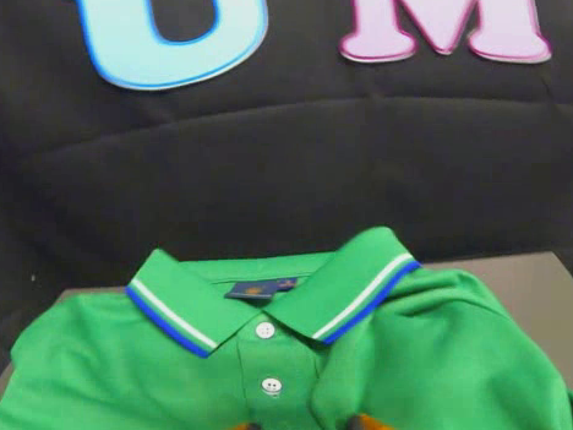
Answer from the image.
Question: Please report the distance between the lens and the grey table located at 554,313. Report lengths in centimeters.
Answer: Looks like 19.3 cm.

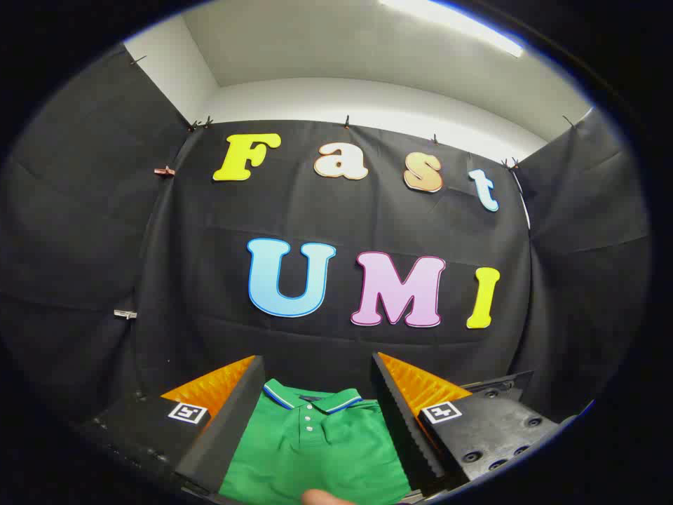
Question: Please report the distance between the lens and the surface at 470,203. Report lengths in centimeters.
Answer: Looks like 102.3 cm.

